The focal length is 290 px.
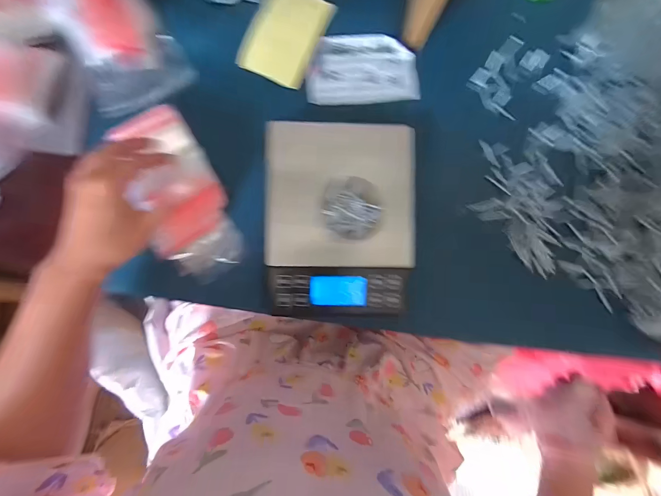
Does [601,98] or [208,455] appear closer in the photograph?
[208,455]

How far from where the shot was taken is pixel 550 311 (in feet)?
1.362

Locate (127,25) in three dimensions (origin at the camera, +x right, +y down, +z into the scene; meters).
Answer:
(-0.220, -0.242, 0.317)

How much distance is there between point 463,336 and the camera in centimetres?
52.3

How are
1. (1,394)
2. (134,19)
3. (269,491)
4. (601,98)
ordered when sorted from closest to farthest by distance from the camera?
(269,491)
(1,394)
(134,19)
(601,98)

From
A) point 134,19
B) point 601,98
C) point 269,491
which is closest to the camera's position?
point 269,491

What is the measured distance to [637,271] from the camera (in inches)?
13.60

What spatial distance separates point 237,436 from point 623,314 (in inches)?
17.88

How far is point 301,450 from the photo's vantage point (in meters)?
0.227

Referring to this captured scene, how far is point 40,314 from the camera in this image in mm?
240

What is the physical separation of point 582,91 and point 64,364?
2.071ft

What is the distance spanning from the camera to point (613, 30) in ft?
1.148

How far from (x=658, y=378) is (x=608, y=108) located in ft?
1.538

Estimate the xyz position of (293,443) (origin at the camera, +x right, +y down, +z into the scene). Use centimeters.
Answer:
(-3.0, 15.5, 23.2)

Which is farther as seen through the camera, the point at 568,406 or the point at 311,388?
the point at 568,406

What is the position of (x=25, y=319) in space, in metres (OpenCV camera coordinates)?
(-0.247, 0.058, 0.237)

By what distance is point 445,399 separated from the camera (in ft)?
1.371

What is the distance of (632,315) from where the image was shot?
0.352 metres

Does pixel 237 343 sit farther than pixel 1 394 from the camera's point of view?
Yes

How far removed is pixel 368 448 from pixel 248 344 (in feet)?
0.715

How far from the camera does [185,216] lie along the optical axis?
30.5 centimetres

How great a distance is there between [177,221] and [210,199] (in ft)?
0.140

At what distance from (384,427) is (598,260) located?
325mm
